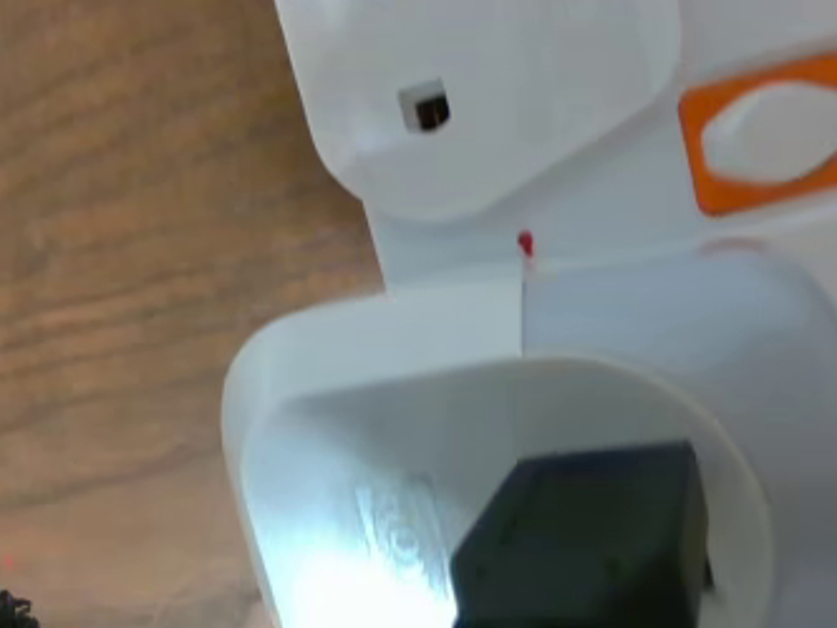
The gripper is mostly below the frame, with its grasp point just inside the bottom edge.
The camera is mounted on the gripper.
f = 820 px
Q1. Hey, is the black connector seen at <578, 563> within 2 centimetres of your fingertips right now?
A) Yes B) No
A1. B)

